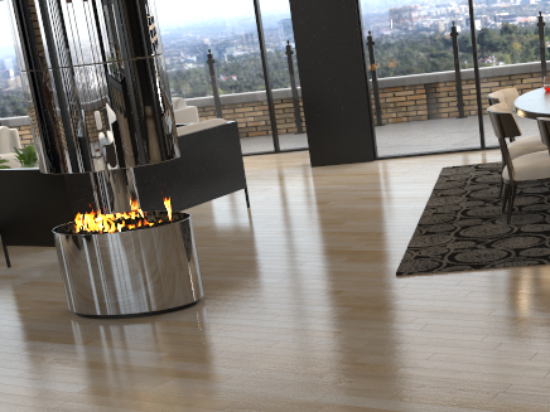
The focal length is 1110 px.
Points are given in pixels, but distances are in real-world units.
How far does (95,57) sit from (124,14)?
0.28 metres

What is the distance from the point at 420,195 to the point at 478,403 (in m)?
4.76

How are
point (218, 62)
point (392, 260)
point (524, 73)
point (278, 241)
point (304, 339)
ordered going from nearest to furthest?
point (304, 339) < point (392, 260) < point (278, 241) < point (524, 73) < point (218, 62)

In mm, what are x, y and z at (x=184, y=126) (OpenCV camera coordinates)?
(-722, -631, 9239)

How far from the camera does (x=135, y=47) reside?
6423mm

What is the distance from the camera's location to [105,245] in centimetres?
662

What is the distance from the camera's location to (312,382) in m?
5.14

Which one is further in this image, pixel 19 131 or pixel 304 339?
pixel 19 131

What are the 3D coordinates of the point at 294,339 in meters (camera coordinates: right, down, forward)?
(0.10, 0.70, 5.83)

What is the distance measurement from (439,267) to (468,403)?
7.46 feet

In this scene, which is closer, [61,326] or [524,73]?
[61,326]

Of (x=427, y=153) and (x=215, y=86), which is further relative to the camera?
(x=215, y=86)

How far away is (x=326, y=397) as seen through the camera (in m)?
4.91

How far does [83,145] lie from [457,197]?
3.47 meters

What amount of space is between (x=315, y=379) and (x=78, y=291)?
84.7 inches

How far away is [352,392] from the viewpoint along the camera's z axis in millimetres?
4930

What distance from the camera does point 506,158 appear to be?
25.0ft

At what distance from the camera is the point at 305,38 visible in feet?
36.9

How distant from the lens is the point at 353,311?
6.18 m

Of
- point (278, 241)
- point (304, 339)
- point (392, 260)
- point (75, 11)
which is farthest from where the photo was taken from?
point (278, 241)

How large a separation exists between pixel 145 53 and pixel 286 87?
6.34m

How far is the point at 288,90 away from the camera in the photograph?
41.7ft

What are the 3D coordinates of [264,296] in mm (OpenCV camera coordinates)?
(-65, 552, 6766)
